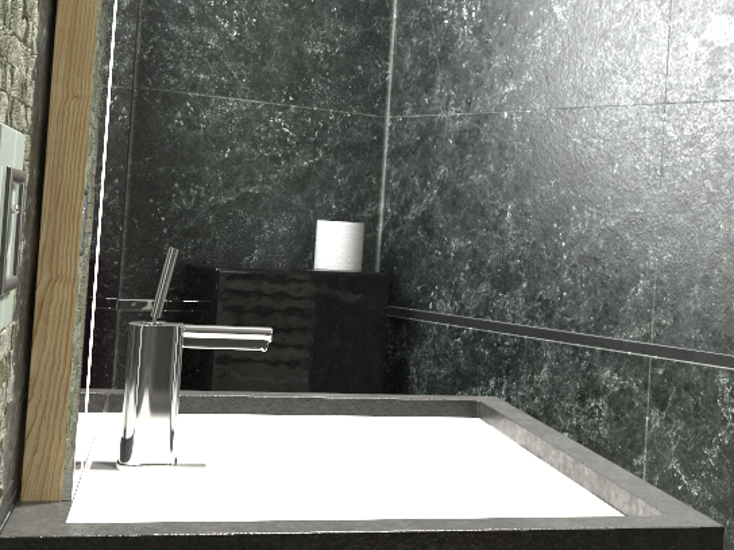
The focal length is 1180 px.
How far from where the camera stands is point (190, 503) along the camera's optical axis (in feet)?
3.97

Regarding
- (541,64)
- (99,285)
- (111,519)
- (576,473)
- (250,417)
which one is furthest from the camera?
(541,64)

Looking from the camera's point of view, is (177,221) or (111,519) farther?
(177,221)

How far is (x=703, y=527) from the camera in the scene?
3.50 ft

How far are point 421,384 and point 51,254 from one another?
229 cm

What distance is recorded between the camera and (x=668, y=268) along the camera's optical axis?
259cm

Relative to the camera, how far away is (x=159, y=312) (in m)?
1.37

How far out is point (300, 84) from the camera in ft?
10.9

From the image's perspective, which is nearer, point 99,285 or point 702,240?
point 99,285

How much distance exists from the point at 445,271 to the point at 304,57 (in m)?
0.73

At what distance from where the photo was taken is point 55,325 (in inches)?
42.6

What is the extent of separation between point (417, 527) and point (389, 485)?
76 cm

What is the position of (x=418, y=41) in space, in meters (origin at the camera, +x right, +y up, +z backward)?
(0.15, 0.67, -3.35)

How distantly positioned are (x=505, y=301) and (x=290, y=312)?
552 millimetres

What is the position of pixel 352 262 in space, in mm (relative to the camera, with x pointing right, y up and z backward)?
(-35, 36, -3238)

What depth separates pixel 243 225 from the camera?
3288 mm

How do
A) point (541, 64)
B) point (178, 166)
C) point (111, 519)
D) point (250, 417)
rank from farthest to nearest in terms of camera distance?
point (178, 166), point (541, 64), point (250, 417), point (111, 519)

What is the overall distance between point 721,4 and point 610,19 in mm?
331

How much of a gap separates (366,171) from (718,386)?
134 cm

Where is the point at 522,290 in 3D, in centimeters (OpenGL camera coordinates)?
(40, -4, -298)

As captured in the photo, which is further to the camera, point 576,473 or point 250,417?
point 250,417

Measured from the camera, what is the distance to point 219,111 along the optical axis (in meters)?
3.23

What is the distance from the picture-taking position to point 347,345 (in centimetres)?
319
